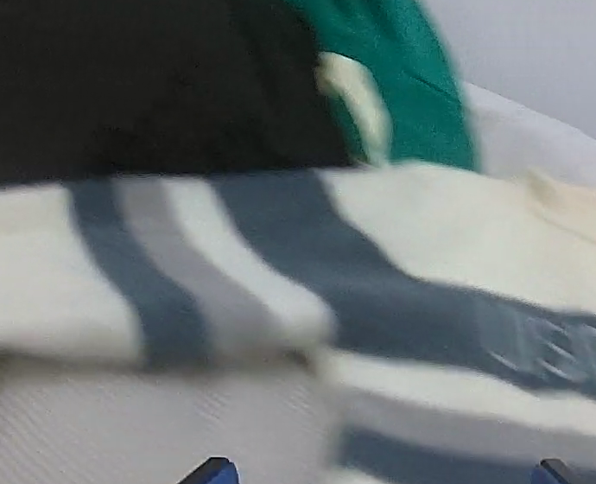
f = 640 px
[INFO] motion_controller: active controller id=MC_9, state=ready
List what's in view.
Striped top, black cloth, green cloth, pale surface, gripper tips
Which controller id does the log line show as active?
The active controller id is MC_9.
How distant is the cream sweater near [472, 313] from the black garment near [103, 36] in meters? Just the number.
0.34
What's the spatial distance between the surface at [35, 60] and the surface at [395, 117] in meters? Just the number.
0.34
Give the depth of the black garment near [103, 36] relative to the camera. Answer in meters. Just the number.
0.47
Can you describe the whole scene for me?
Several pieces of fabric lie on a pale, textured surface, including a cream top with blue-grey stripes, something black and something green. The image is blurry, and two dark and blue gripper tips show at the bottom edge.
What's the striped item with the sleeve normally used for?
Wearing on the upper body
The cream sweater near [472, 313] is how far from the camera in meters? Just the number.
0.43
